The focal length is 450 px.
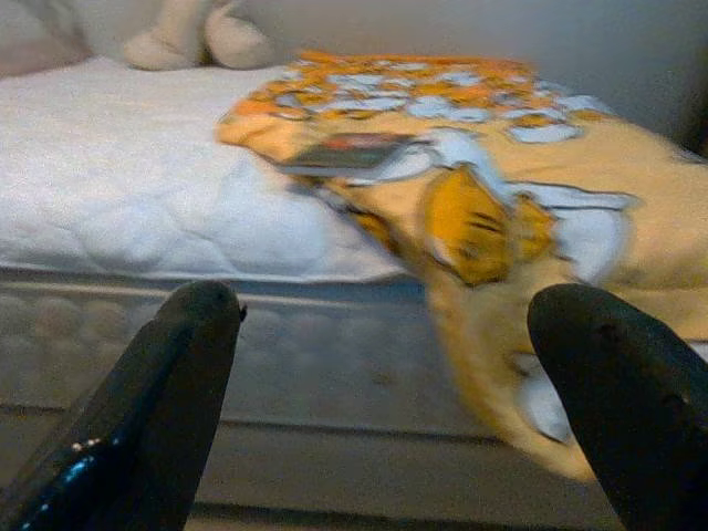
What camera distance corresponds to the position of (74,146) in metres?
0.755

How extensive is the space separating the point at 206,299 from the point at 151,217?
0.545 metres

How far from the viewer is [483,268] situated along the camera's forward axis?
1.491 feet

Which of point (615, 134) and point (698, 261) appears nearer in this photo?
point (698, 261)

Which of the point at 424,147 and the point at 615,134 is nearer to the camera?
the point at 424,147

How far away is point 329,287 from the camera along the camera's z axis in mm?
538

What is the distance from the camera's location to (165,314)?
0.079m

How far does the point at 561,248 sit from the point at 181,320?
1.680 feet

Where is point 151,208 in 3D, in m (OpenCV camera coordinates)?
(-0.266, -0.071, 0.587)

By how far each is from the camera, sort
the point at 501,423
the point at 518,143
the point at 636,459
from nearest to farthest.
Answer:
1. the point at 636,459
2. the point at 501,423
3. the point at 518,143

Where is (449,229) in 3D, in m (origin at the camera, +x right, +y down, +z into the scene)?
(0.096, -0.033, 0.448)

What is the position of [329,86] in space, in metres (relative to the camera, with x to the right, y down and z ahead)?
(-0.063, -0.451, 1.148)

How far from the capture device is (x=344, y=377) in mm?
591

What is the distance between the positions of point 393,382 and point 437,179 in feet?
0.880

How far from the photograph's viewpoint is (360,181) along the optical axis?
53.0cm

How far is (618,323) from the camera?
0.245 feet

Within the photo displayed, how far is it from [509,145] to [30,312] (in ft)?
2.400

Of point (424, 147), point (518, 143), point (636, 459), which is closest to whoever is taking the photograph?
point (636, 459)

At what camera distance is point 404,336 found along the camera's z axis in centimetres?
55.3

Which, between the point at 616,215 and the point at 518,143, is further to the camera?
the point at 518,143

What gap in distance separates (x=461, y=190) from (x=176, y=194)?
378mm

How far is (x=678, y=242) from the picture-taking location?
1.646 ft
